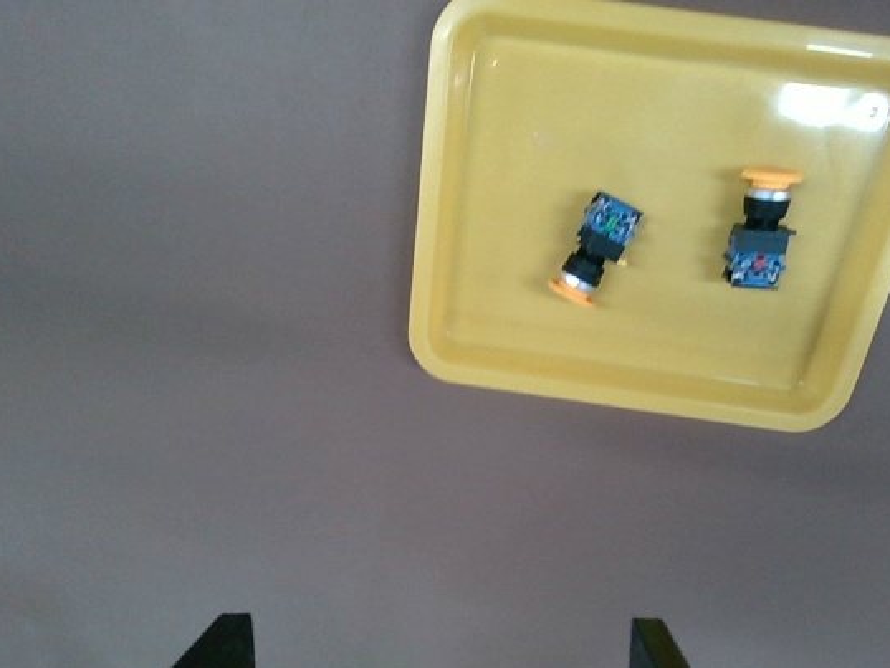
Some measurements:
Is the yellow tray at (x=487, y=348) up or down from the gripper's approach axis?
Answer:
Up.
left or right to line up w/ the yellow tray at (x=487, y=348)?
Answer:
Right.
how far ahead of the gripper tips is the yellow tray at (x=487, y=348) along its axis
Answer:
Around 35.5 cm.
